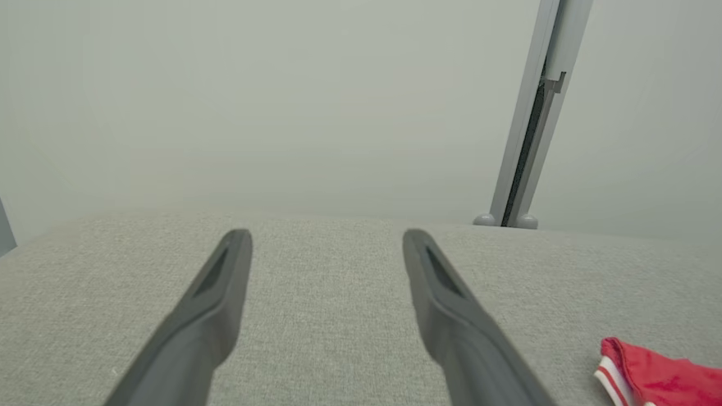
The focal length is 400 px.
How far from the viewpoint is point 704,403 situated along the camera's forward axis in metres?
0.223

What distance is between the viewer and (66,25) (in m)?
0.623

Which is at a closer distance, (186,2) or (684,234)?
(186,2)

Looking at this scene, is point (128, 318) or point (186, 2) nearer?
point (128, 318)

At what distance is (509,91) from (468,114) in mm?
75

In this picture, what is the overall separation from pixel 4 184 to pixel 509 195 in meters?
0.992

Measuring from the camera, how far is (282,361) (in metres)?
0.247

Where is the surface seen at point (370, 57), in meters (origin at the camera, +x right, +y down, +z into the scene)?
(0.014, -0.235, 0.653)

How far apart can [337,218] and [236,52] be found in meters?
0.376

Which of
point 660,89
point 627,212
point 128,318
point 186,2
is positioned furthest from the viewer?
point 627,212

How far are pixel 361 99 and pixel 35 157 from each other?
62.7 cm

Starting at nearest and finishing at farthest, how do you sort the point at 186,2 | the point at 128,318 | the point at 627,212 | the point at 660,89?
the point at 128,318, the point at 186,2, the point at 660,89, the point at 627,212

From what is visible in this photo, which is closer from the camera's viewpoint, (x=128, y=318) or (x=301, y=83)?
(x=128, y=318)

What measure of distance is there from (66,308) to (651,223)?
0.928 metres

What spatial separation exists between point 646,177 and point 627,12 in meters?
0.293

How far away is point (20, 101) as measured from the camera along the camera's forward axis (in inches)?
26.47

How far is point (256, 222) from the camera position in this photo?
42.6 centimetres

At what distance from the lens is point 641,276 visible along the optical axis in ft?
1.207

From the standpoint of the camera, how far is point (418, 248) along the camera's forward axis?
0.096 m

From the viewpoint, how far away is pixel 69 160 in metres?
0.721

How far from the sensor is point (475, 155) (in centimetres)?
72.6

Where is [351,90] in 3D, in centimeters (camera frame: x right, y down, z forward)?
(-1.7, -18.7, 67.4)

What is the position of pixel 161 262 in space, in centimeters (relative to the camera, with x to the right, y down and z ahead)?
(-17.8, 5.3, 34.4)
